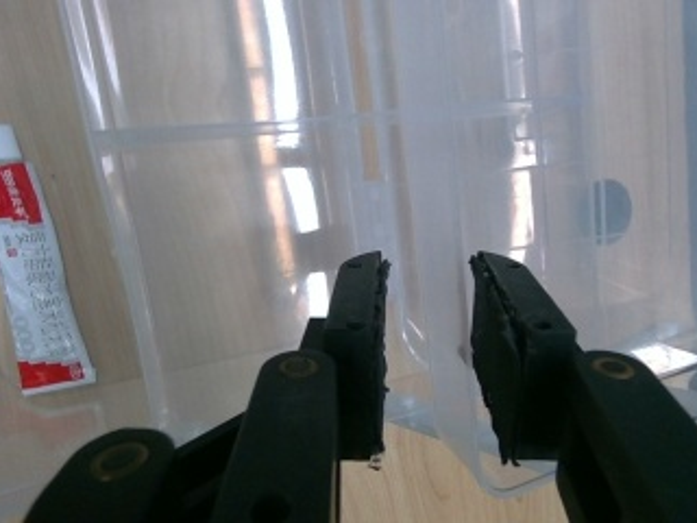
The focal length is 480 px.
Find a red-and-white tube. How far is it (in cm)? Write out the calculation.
Location: (55, 365)
Opposite edges: (1, 125), (60, 389)
Size in the image = √((60 − 1)² + (389 − 125)²) = 271 px
True size ≈ 12.9 cm
Depth = focal length × true size ÷ size in the image = 480 × 12.9 ÷ 271 = 22.8 cm
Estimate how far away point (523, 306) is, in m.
0.084
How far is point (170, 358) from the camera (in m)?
0.270
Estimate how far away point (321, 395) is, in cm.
6.4
